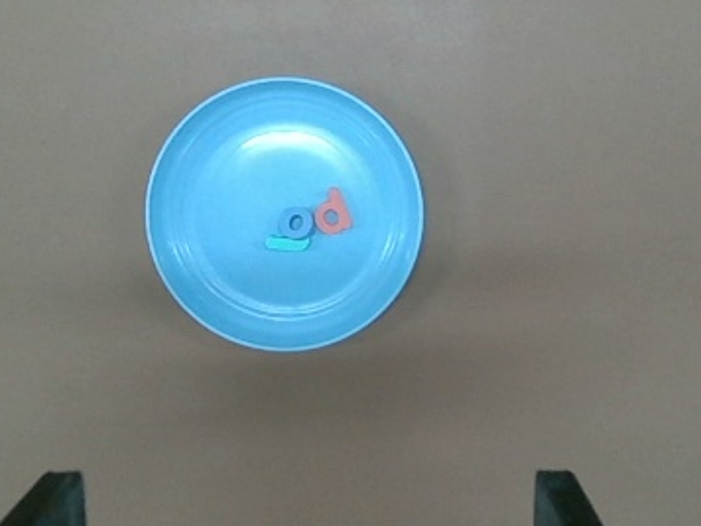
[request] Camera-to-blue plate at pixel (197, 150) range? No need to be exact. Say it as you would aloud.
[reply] twenty-two inches
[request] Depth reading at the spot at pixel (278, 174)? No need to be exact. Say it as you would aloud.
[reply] twenty-two inches
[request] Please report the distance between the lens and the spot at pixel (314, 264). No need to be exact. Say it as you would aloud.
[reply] twenty-two inches
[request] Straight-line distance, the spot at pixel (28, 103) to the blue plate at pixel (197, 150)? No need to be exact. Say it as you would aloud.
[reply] five inches
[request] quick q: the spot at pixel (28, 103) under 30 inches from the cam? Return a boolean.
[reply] true
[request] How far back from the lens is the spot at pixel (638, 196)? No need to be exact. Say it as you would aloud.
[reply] twenty-two inches
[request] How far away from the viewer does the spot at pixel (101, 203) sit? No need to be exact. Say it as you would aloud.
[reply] twenty-two inches
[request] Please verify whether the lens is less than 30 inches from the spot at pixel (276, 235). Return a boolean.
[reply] true
